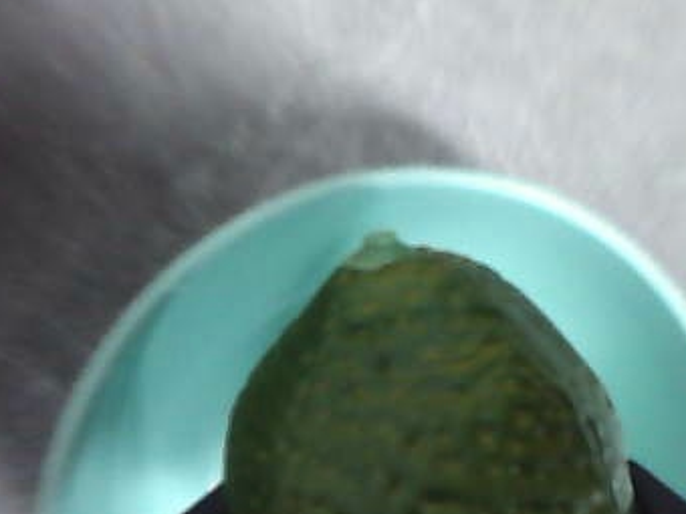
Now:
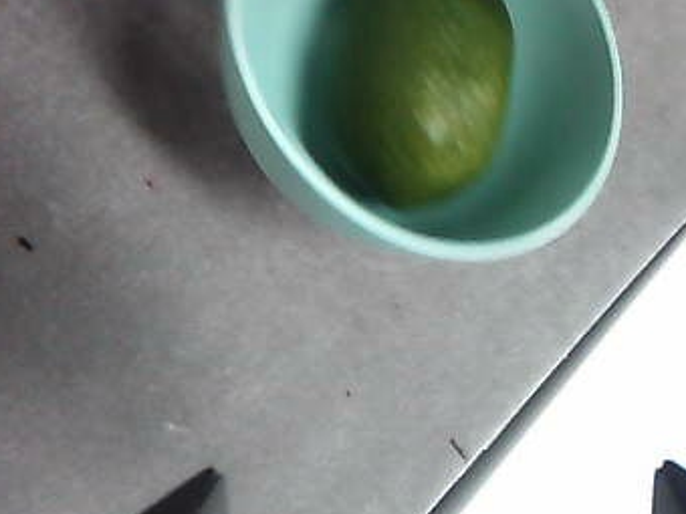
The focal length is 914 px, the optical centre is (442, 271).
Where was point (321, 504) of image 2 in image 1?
out of view
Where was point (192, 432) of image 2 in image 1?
out of view
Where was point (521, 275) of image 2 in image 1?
hidden
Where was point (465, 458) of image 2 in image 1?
out of view
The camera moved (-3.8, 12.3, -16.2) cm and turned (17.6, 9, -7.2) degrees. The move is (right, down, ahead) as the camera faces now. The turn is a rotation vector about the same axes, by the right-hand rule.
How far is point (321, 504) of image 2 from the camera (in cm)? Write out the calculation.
Match in image 1: out of view, so can't triangulate
Depth by eye ≈ 30.1 cm
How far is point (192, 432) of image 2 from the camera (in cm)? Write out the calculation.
Match in image 1: out of view, so can't triangulate
Depth by eye ≈ 28.8 cm
